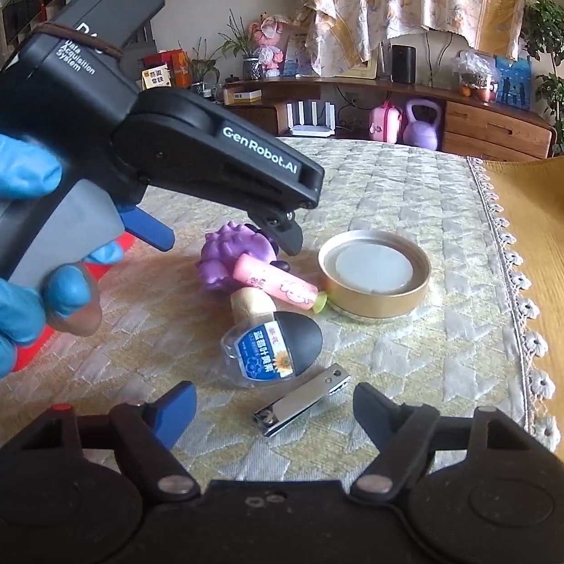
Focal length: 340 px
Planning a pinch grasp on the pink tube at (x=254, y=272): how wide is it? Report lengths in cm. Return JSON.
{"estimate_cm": 1.7}
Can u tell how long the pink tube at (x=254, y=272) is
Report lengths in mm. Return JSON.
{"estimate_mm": 60}
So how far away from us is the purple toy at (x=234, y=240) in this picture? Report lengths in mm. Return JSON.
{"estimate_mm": 208}
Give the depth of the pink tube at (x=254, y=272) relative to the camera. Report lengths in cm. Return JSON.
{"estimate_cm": 19.4}
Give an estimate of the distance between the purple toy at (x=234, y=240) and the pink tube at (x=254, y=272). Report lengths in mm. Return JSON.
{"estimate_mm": 30}
